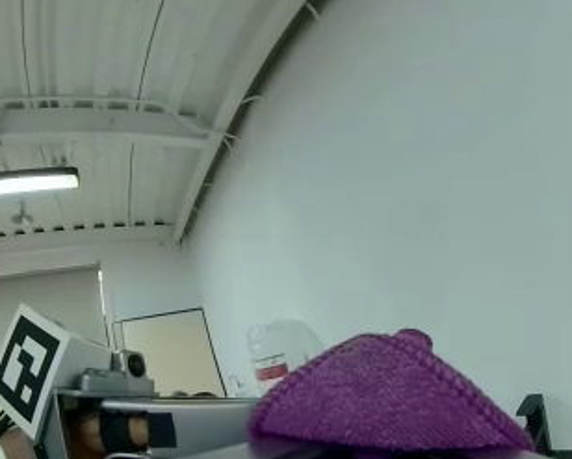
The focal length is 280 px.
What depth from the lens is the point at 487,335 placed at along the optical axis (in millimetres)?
575

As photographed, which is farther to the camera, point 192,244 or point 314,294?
point 192,244

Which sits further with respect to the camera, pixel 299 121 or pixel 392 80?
pixel 299 121

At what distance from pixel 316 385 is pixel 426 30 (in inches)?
43.64

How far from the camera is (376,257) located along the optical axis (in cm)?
96.2

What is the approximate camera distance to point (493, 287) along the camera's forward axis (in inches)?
22.65

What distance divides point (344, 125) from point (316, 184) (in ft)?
0.95

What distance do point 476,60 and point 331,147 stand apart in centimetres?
66.8

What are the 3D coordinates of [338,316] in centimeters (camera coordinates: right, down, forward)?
(21.3, 37.0, 114.9)

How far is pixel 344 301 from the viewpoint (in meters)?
1.12

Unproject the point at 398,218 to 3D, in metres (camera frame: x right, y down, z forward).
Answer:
(0.361, -0.046, 0.880)

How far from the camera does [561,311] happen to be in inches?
16.15

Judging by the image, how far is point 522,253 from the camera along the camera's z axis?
0.51m

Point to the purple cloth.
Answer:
(389, 391)

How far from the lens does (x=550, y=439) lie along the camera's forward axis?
0.36 meters

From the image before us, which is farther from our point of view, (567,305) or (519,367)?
(519,367)

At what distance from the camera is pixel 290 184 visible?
150.6cm

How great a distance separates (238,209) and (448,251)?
1665mm
